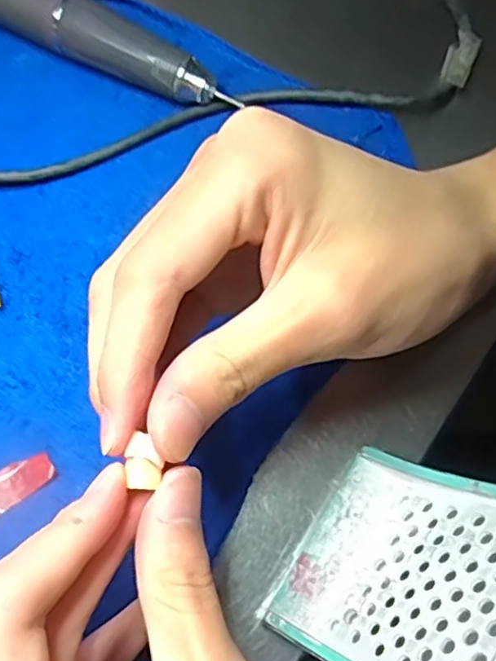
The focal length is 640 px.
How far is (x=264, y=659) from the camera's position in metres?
0.210

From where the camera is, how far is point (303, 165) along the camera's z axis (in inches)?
6.82

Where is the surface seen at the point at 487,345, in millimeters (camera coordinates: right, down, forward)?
(90, 7, 253)

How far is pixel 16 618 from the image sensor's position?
4.99 inches

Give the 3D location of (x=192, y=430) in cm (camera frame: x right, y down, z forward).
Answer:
(-1.4, 2.6, 16.1)

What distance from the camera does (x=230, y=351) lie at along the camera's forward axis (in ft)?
0.555

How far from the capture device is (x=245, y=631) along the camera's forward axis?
0.214m

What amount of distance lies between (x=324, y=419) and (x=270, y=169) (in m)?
0.114

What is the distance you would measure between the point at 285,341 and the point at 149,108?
17.9 cm

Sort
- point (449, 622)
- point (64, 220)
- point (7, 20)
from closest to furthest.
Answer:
point (449, 622)
point (64, 220)
point (7, 20)

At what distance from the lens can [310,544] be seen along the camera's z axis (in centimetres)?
22.1

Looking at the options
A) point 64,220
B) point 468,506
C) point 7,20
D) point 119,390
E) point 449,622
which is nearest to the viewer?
point 119,390

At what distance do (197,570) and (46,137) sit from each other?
0.222 metres

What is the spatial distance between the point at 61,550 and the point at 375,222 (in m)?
0.118

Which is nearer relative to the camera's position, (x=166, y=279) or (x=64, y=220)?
(x=166, y=279)

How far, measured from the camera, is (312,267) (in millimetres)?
174

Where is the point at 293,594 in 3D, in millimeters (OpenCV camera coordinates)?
(16, 91, 212)

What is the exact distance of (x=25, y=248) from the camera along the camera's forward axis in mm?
271

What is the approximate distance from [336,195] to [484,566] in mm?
115

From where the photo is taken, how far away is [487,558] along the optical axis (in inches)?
7.45

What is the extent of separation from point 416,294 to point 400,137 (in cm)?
14.3

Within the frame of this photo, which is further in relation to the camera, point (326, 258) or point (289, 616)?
point (289, 616)

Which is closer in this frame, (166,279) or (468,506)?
(166,279)
